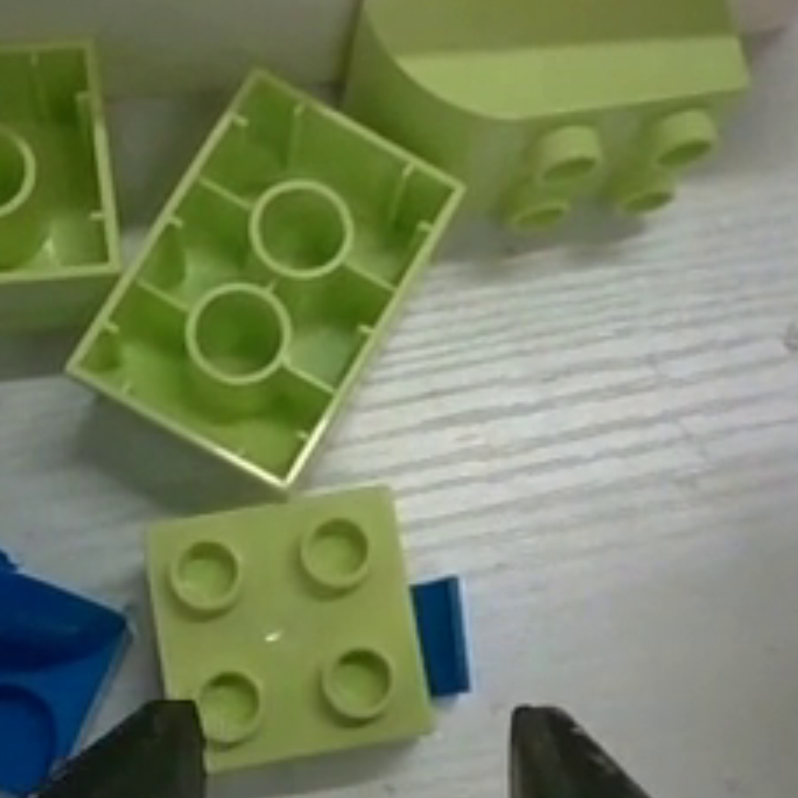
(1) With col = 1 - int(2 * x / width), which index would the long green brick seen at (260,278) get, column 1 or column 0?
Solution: column 1
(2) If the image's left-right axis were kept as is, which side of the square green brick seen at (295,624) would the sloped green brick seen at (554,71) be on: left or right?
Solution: right
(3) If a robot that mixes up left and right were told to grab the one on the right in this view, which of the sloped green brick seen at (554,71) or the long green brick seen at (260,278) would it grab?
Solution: the long green brick
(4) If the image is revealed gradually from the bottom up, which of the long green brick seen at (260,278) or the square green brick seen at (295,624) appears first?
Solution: the square green brick
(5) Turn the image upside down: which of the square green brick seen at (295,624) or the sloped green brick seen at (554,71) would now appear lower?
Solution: the sloped green brick
